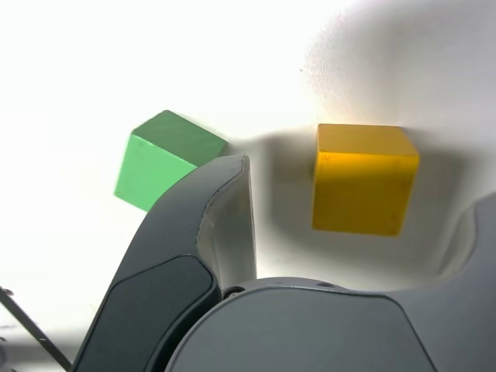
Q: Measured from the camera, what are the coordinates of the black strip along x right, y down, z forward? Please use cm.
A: (-22.7, 16.3, 32.9)
